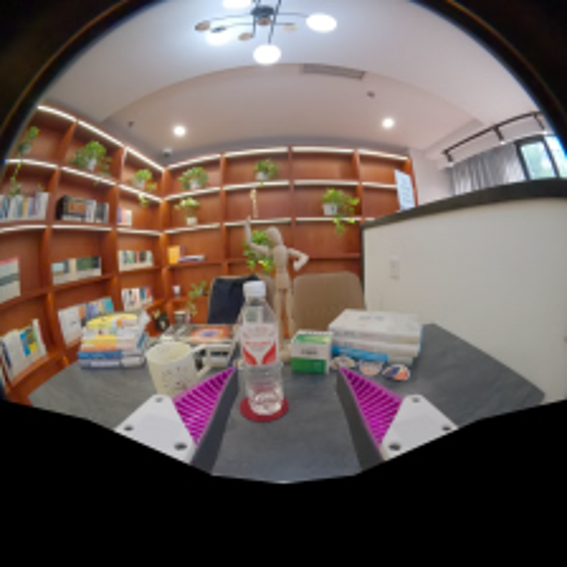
- Estimate the camera's range to the spot at pixel 320,289. (Unit: m)
- approx. 1.18 m
- Estimate the camera's range to the spot at pixel 401,130. (Unit: m)
- approx. 1.90 m
- Estimate the camera's range to the spot at pixel 188,241. (Unit: m)
- approx. 2.57 m
- Estimate the camera's range to the spot at pixel 211,105. (Unit: m)
- approx. 1.47 m
